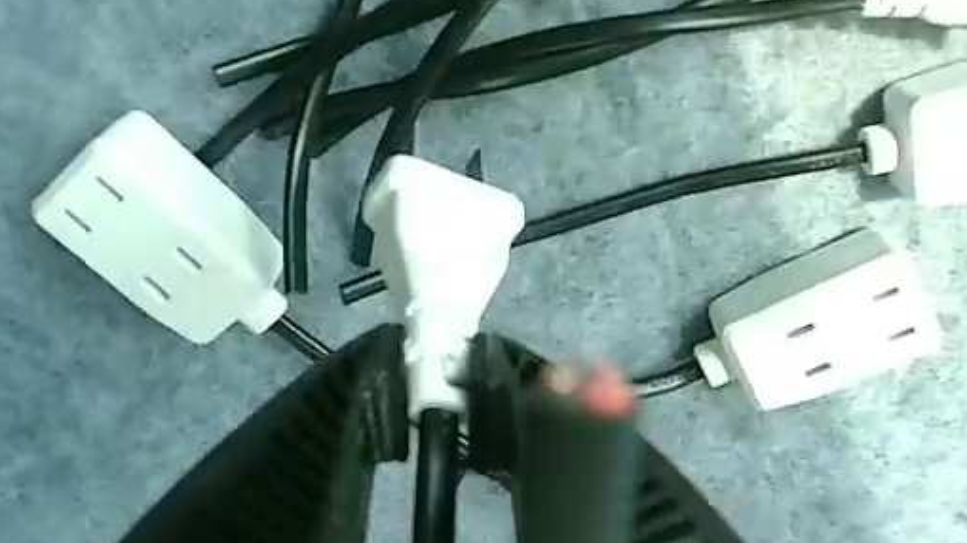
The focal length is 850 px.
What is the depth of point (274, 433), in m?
0.10
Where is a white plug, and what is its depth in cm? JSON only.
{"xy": [141, 211], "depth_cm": 18.2}
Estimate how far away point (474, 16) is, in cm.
17.3
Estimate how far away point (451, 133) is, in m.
0.20
